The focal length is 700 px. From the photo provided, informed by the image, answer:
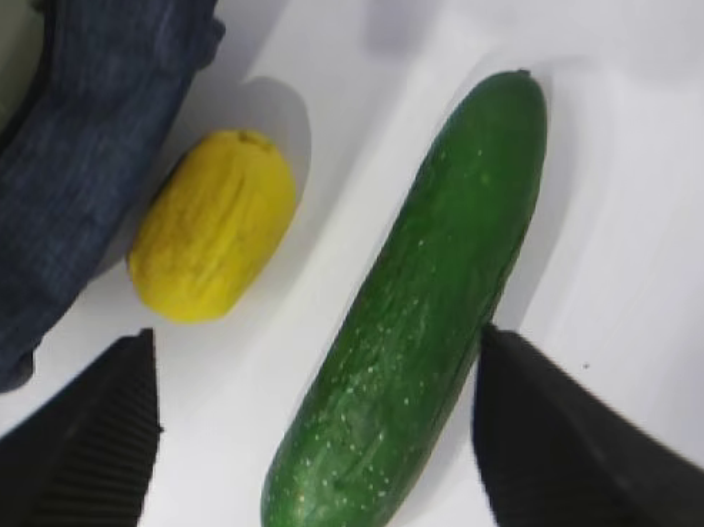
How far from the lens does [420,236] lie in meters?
0.210

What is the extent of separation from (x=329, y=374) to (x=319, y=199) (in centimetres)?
6.6

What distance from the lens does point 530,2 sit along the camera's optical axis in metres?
0.236

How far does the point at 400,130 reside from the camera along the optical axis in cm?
24.5

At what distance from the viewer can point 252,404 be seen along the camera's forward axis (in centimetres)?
25.5

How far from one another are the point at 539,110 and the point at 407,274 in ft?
0.204

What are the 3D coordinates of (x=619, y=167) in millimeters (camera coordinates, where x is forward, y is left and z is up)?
(231, -86, 31)

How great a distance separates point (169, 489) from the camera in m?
0.262

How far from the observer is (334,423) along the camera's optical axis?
0.213m

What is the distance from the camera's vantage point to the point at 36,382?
0.902ft

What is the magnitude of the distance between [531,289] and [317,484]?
0.093 meters

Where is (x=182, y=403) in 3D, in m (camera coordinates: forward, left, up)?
(0.261, 0.063, -0.052)

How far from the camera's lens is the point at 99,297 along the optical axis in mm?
270

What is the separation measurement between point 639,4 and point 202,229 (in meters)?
0.158

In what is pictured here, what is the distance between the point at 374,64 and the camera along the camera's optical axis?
0.814 feet

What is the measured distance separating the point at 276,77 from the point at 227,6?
0.036m

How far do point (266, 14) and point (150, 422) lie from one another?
0.188 metres

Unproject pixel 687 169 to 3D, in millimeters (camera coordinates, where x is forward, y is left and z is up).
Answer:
(226, -105, 30)
